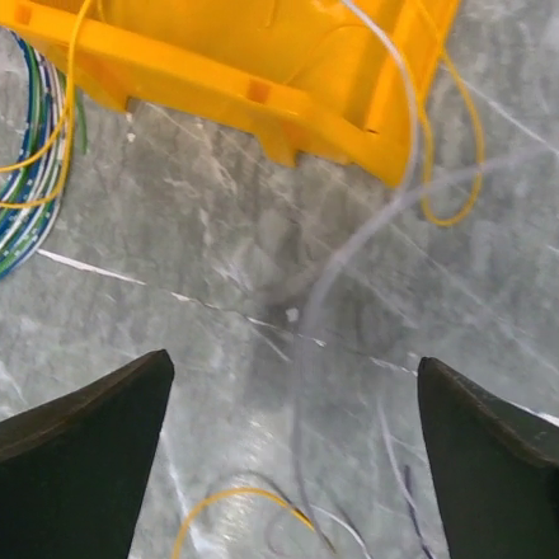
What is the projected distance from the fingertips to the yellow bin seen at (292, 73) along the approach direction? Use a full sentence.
For the fingertips to be even with the yellow bin seen at (292, 73), the arm must advance 16.2 centimeters.

